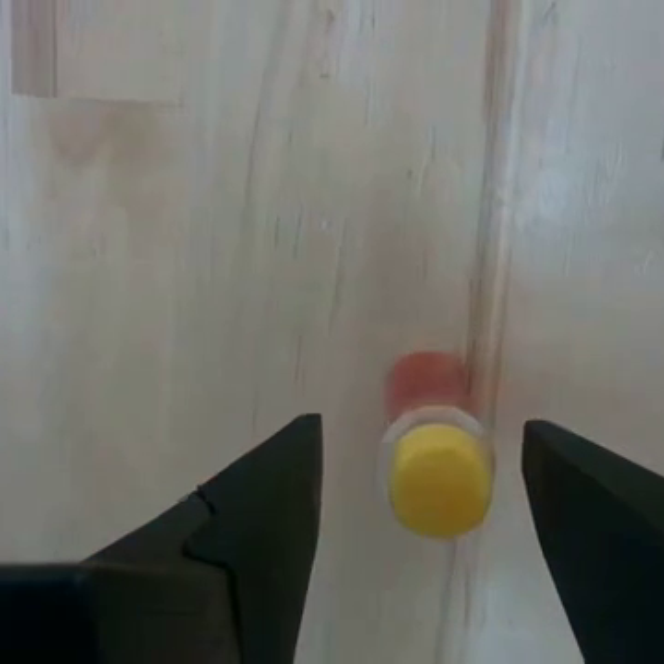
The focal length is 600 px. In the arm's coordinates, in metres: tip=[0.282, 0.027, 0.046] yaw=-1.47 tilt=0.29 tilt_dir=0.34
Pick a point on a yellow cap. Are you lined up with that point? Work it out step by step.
Yellow cap: pixel (438, 469)
Spot straight below the gripper: (425, 442)
Error right in the image ~ 0.001 m
Error up in the image ~ 0.001 m
Image right, in the arm's axes = (cos(yaw), sin(yaw)) = (cos(-1.47), sin(-1.47)) = (0.101, -0.995)
Image up, in the arm's axes = (-sin(yaw), cos(yaw)) = (0.995, 0.101)
Move = error right * image right + error up * image up = 0.001 * (0.101, -0.995) + 0.001 * (0.995, 0.101) = (0.001, -0.001) m
New position = tip + move = (0.282, 0.027) + (0.001, -0.001) = (0.283, 0.026) m
Distance to move = sqrt(0.001**2 + (-0.001)**2) = 0.001 m
Lined up (within 0.02 m)? 0.001 < 0.02, so yes
